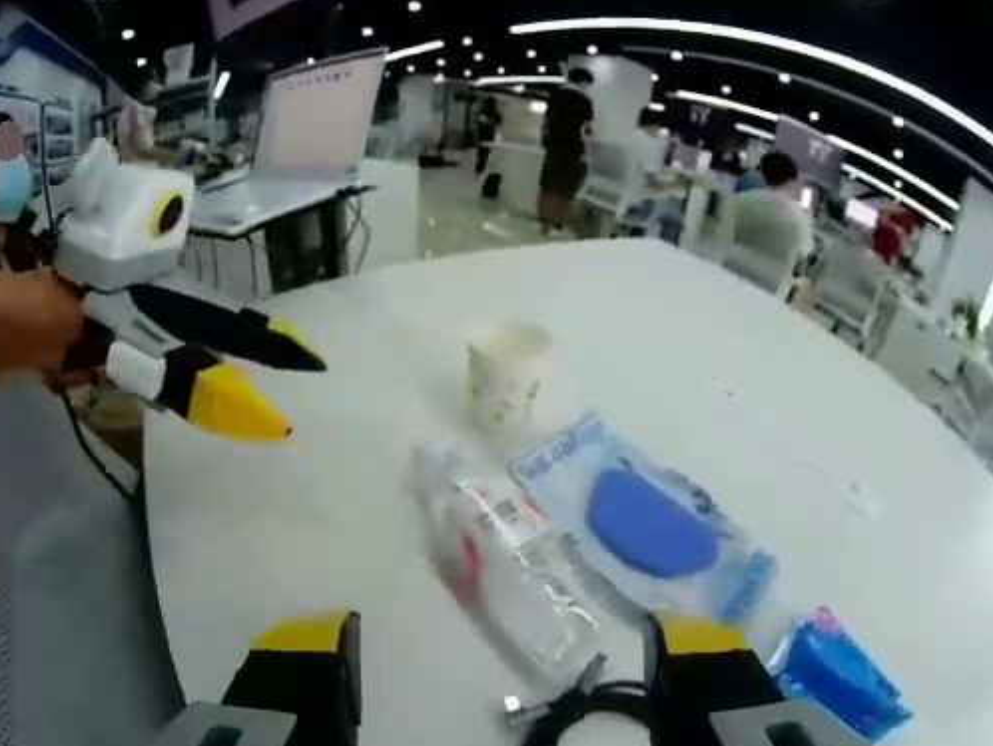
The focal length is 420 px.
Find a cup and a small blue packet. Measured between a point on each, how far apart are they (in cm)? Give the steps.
Cup: at (513, 370), depth: about 31.8 cm
Small blue packet: at (822, 665), depth: about 18.5 cm
Offset in the image plane: about 28.5 cm
Depth offset = 31.8 - 18.5 = 13.3 cm
Distance = sqrt(offset in the image plane^2 + depth offset^2) = sqrt(28.5^2 + 13.3^2) = 31.5 cm
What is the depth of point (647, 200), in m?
2.625
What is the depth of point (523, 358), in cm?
34.7
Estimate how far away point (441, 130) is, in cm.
454.1
